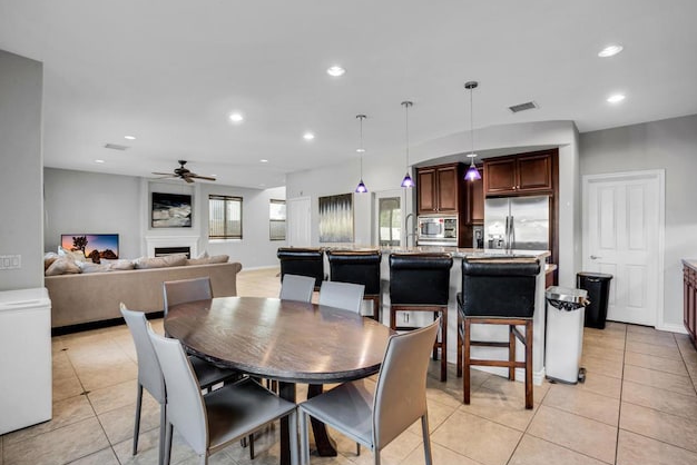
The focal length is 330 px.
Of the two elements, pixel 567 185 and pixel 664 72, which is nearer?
pixel 664 72

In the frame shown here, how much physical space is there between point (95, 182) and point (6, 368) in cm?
727

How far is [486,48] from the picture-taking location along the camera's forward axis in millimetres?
2577

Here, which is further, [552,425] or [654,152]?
[654,152]

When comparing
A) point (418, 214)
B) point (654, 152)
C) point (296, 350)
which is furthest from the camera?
point (418, 214)

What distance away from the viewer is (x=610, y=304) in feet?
15.3

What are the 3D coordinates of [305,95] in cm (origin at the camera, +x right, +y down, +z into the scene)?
(-45, -144, 349)

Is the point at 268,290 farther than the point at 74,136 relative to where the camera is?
Yes

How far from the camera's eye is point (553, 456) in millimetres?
1877

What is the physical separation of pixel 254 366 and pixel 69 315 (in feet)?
13.3

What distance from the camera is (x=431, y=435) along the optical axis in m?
2.07

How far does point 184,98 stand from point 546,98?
3873 mm

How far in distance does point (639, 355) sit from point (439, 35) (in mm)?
3681

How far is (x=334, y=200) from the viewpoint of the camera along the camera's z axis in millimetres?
7061

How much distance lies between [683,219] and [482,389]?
3.69 metres

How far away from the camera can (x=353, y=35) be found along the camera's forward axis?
94.7 inches

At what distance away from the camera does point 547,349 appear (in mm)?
2843

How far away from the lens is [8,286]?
252 cm

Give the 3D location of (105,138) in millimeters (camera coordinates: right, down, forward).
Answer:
(-3702, -1431, 5044)

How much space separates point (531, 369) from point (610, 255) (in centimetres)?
343

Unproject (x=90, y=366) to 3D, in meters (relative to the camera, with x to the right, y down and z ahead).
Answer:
(-2.44, 1.27, 3.13)

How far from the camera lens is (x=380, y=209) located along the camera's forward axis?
6.43 meters

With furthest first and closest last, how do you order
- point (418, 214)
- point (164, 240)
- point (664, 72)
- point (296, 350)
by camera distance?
point (164, 240), point (418, 214), point (664, 72), point (296, 350)
